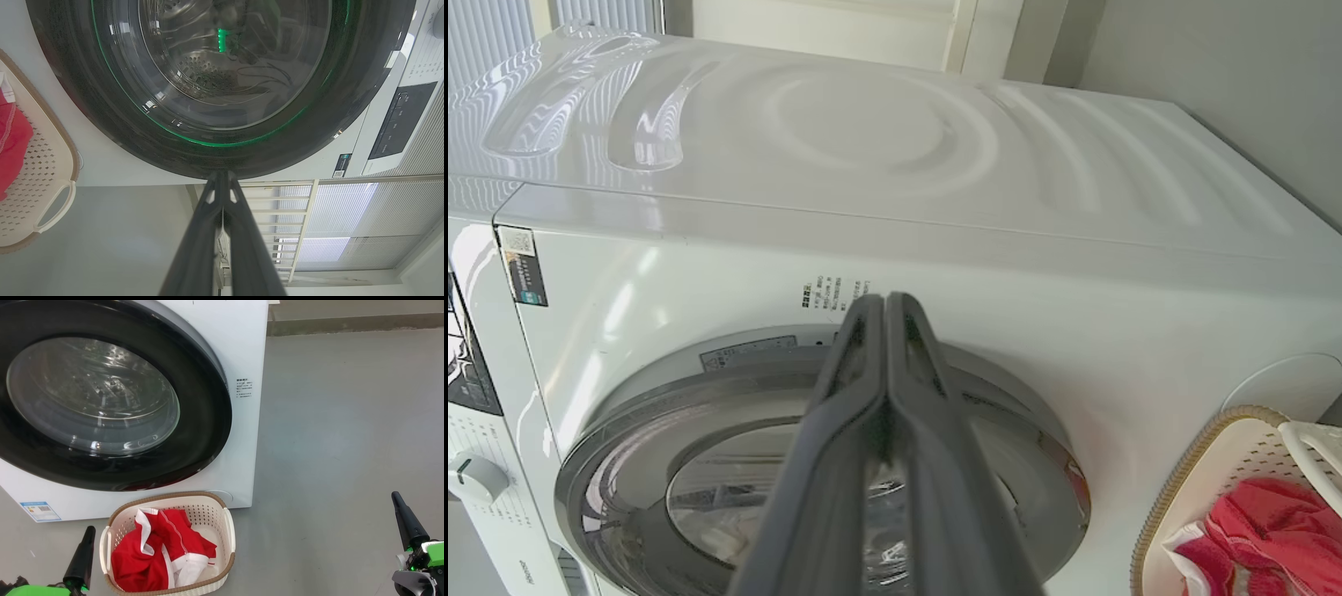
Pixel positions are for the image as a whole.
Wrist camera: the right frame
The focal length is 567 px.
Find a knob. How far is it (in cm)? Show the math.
Position in the image: (473, 478)
Edges: (454, 458), (496, 498)
Size in pixels = √((496 - 454)² + (498 - 458)²) = 58 px
Physical size ≈ 5.6 cm
Distance from the camera = focal length × physical size / size in pixels = 567 × 5.6 / 58 = 54.7 cm
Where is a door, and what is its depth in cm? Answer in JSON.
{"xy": [745, 482], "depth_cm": 54.8}
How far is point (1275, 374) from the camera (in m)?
0.486
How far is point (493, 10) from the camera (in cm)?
135.1
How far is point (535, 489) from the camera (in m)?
0.563
